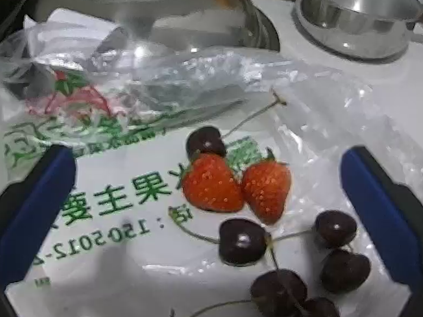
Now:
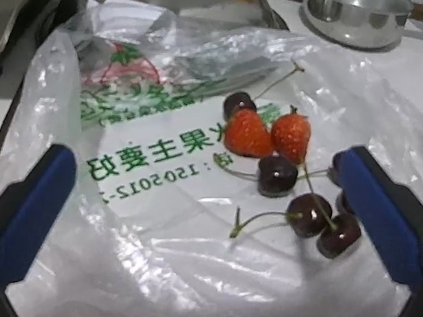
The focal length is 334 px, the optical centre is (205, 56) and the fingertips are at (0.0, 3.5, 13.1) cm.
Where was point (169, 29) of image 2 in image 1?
[121, 50]
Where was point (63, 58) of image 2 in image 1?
out of view
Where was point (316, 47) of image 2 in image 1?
[302, 74]
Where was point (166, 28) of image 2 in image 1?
[117, 49]
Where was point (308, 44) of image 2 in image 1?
[293, 71]
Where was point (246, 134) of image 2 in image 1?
[207, 189]
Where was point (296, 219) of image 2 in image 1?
[260, 301]
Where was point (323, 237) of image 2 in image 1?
out of view
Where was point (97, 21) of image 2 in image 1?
[35, 44]
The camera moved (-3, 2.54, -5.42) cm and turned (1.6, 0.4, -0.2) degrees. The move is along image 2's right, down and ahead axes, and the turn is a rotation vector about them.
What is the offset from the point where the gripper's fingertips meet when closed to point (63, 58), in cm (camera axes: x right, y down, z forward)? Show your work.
Same point in image 1: out of view, so can't triangulate
Depth ≈ 20.4 cm
Right of the camera ≈ -9.3 cm
Down from the camera ≈ 0.1 cm
From the fingertips = (right, down, depth) - fingertips = (-9.3, 0.1, 20.4) - (0.0, 3.5, 13.1) = (-9.3, -3.4, 7.3) cm
Between the fingers? no
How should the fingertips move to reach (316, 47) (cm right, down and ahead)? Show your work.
Same point in image 1: (302, 74)
Lens distortion: small
Corrected for the turn = (302, 74) rotated by (-1.6, -0.4, 0.2) degrees = (300, 84)
Disparity in y = 84 - 47 = 37 px
Pixels from centre = 84 - 56 = 28 px
Depth = (focal length * move down - pixels from centre * move ahead) / disparity = (334 * 2.54 - 28 * (-5.42)) / 37 = (848.36 - (-151.76)) / 37 = 1000.12 / 37 = 27.0 cm
Right of the camera ≈ 9.4 cm
Down from the camera ≈ -0.8 cm
From the fingertips = (right, down, depth) - fingertips = (9.4, -0.8, 27.0) - (0.0, 3.5, 13.1) = (9.4, -4.3, 13.9) cm
Between the fingers? no
